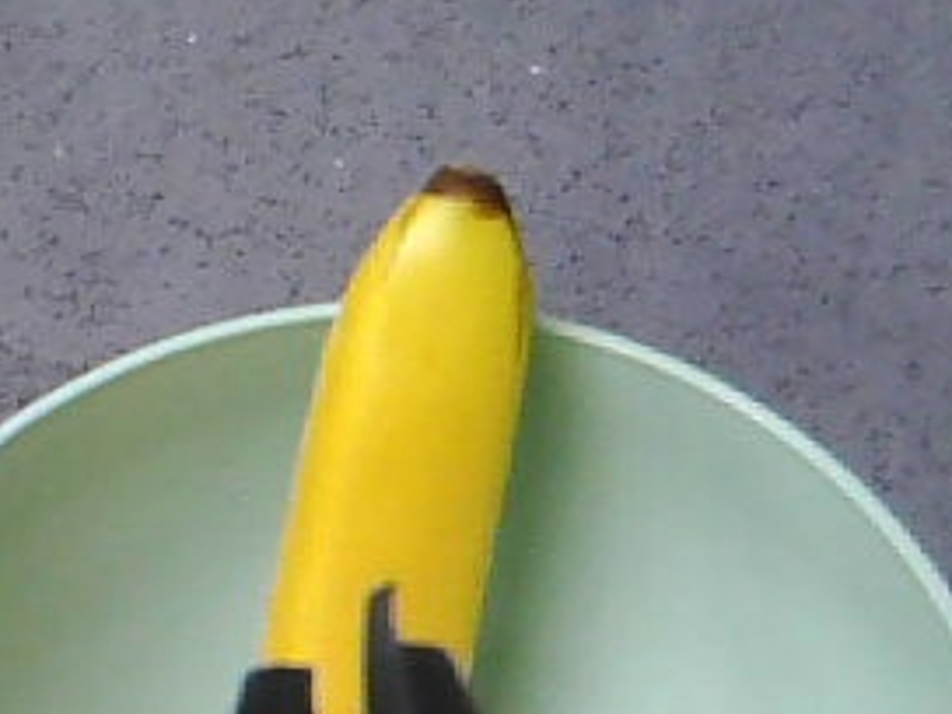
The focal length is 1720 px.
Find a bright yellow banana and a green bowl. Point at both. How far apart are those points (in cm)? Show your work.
Bright yellow banana: at (421, 376), depth ≈ 30.3 cm
Green bowl: at (740, 694), depth ≈ 33.2 cm
Gap across the image ≈ 8.8 cm
Depth gap = 33.2 − 30.3 = 2.9 cm
Straight-line distance = √(gap across the image² + depth gap²) = √(8.8² + 2.9²) = 9.3 cm
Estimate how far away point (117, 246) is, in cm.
49.7
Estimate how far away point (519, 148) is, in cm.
51.6
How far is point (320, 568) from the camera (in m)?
0.31
